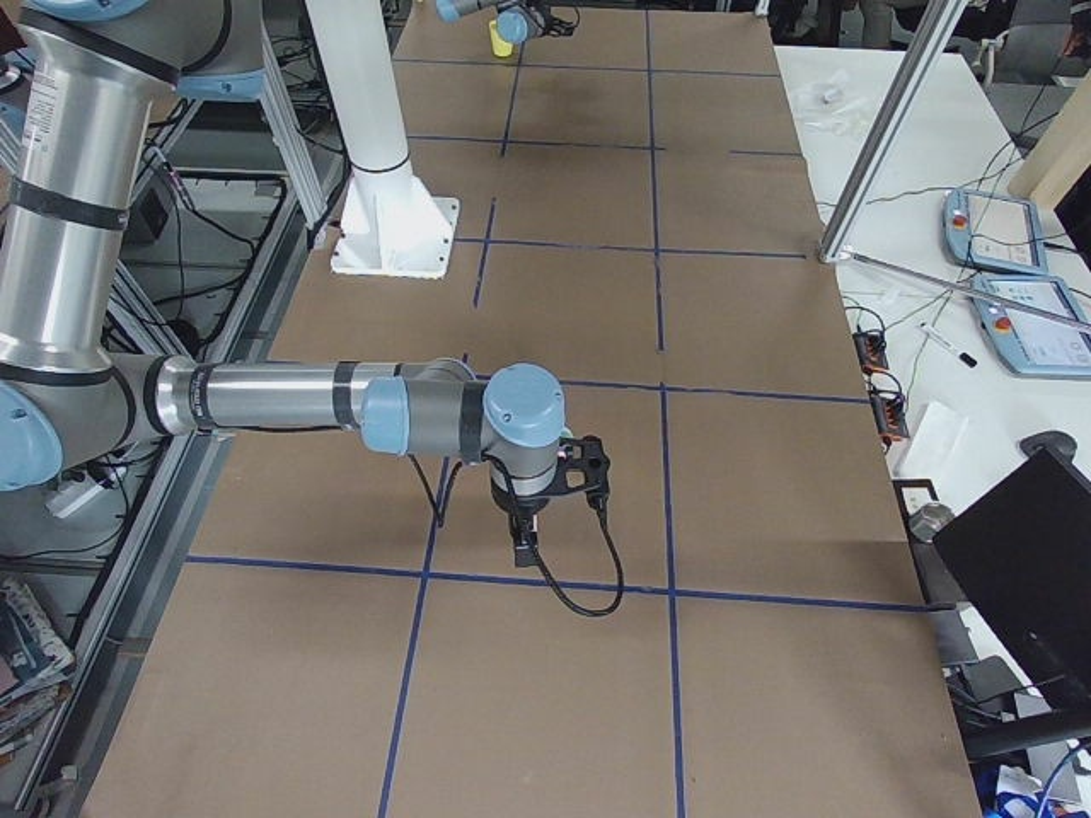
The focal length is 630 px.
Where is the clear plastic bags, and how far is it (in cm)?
(829, 108), 195.4 cm
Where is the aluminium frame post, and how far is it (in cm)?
(935, 29), 101.5 cm
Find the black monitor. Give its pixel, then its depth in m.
(1023, 547), 0.821 m
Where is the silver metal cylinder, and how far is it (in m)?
(924, 524), 1.082 m
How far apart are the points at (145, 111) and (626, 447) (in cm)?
85.7
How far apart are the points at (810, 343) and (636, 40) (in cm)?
132.5
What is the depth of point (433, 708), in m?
0.91
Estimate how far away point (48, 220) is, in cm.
54.7
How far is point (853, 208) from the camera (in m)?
1.29
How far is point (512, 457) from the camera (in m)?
0.61
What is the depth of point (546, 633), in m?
0.97
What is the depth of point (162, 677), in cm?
93.6
